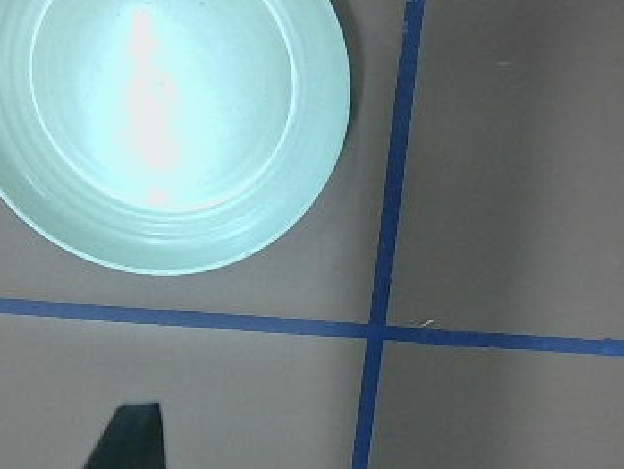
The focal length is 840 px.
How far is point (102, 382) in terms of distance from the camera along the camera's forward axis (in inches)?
19.91

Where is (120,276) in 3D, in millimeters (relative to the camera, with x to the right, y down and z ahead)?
(-108, 24, 481)

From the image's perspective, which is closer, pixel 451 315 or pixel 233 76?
pixel 233 76

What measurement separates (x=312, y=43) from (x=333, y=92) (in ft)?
0.087

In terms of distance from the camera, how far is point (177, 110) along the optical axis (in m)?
0.441

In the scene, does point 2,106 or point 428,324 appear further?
point 428,324

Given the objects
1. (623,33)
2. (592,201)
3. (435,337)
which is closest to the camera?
(623,33)

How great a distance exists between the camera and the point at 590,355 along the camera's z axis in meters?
0.496

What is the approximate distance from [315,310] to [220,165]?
103 mm

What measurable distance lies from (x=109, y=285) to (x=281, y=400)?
12.2cm

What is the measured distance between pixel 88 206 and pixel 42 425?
15.1cm

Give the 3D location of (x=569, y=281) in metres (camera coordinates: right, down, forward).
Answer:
(0.149, 0.027, 0.479)

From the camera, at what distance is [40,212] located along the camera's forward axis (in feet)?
1.458

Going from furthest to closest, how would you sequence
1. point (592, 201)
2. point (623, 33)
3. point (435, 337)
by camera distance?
point (435, 337) → point (592, 201) → point (623, 33)

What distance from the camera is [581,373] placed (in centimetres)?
50.0

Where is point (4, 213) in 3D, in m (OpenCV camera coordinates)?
(-0.169, -0.012, 0.470)

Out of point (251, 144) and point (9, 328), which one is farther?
point (9, 328)

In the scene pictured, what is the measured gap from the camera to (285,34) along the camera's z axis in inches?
16.70

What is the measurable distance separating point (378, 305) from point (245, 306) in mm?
77

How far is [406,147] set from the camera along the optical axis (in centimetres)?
45.3

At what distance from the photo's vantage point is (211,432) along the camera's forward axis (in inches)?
20.35

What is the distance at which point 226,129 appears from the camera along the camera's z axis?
444 millimetres

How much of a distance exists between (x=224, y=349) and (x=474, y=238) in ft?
0.524
